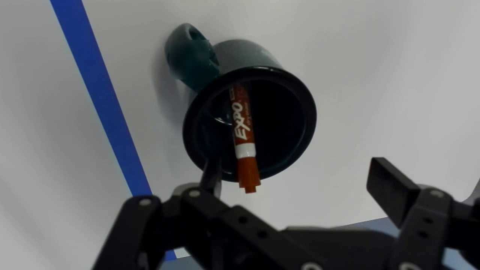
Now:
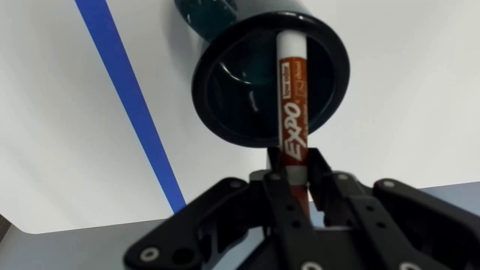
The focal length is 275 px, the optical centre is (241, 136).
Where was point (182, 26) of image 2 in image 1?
[170, 78]
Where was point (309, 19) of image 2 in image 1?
[278, 71]
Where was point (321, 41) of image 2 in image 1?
[290, 88]
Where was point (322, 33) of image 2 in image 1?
[291, 81]
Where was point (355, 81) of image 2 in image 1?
[325, 118]
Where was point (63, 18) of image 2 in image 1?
[63, 75]
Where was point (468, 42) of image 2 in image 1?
[413, 81]
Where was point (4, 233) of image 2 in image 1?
out of view
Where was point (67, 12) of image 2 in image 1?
[66, 70]
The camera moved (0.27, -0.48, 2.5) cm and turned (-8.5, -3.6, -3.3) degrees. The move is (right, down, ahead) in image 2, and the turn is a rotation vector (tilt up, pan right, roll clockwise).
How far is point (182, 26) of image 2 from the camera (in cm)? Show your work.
Same point in image 1: (170, 78)
Lens distortion: small
With the camera's turn undone = (170, 78) rotated by (8.5, 3.6, 3.3) degrees = (190, 31)
Shift in x = 190 - 182 = 8 px, too small to triangulate
Depth by eye ≈ 24.1 cm
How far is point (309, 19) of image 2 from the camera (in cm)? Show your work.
Same point in image 1: (278, 71)
Lens distortion: small
With the camera's turn undone = (278, 71) rotated by (8.5, 3.6, 3.3) degrees = (303, 28)
Shift in y = 28 - 19 = 9 px, too small to triangulate
Depth by eye ≈ 15.1 cm
